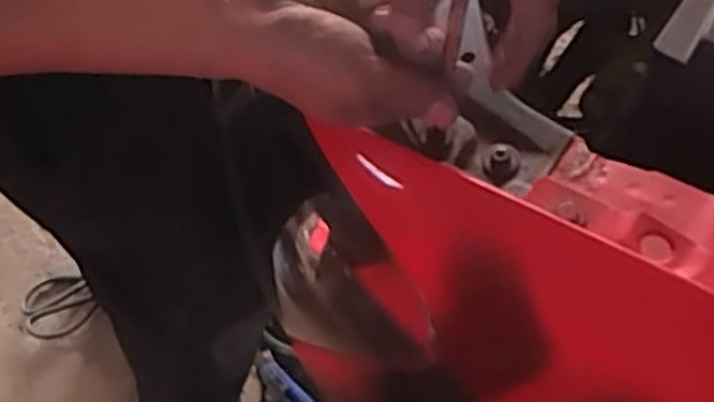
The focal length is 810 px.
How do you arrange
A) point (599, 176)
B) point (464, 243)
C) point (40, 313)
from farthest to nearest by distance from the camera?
point (40, 313)
point (599, 176)
point (464, 243)

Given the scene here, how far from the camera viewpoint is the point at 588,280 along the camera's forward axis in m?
0.369

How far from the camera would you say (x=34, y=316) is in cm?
117.5

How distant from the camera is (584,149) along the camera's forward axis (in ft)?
1.487

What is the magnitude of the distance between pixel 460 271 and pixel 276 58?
137 millimetres

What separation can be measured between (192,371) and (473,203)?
45.5 centimetres

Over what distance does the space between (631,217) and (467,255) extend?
0.081 metres

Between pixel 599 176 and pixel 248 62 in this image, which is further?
pixel 599 176

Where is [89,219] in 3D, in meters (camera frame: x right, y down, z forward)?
(-0.180, 0.012, 0.532)

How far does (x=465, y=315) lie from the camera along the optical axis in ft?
1.333

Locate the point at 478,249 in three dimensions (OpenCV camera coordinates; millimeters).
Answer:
(57, 23, 393)

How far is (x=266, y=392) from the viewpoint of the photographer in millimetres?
1160

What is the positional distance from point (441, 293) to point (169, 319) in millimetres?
365

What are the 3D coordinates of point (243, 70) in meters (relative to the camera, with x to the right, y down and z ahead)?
(-0.054, -0.063, 0.378)

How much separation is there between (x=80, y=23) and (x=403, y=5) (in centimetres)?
14.8

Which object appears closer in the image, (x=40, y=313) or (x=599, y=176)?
(x=599, y=176)

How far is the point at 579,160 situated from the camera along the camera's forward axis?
0.450 metres

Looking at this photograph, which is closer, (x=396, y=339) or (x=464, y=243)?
(x=464, y=243)

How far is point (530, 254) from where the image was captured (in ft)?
1.251

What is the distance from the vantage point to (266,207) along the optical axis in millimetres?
621

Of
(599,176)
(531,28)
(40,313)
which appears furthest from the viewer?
(40,313)

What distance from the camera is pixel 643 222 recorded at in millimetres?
395
